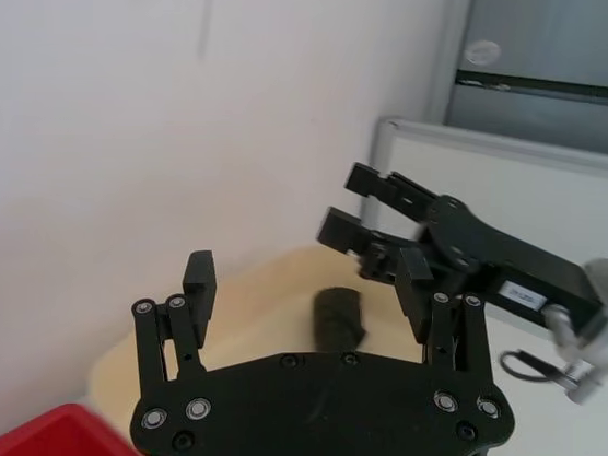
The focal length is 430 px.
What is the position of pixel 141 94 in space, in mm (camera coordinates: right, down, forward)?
(-142, -116, 374)

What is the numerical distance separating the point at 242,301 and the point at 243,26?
29.8 cm

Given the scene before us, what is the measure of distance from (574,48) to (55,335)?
84.9cm

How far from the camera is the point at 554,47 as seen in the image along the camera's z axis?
2.388 ft

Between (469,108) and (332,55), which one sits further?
(469,108)

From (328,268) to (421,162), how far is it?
0.924 feet

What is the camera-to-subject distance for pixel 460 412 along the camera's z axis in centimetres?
10.0

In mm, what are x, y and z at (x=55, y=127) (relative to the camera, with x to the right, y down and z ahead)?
(-187, -76, 322)

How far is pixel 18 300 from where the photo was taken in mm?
336

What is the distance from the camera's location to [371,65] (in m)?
0.691

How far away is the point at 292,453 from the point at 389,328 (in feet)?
1.543

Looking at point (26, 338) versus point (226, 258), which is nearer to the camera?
point (26, 338)

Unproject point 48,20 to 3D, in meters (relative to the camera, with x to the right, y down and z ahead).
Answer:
(-0.178, -0.145, 0.296)

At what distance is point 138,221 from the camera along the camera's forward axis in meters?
0.412

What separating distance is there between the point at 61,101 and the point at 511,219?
62.1cm

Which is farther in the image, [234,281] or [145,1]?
[234,281]

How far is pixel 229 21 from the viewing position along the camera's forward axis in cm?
42.8

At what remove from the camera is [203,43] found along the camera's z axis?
1.348ft

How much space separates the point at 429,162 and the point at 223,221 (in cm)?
39.0

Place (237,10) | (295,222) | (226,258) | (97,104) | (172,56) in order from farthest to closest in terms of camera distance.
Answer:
1. (295,222)
2. (226,258)
3. (237,10)
4. (172,56)
5. (97,104)

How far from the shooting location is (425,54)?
2.798ft

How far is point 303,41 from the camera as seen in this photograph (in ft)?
1.747

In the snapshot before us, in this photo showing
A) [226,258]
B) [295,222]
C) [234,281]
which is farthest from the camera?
[295,222]
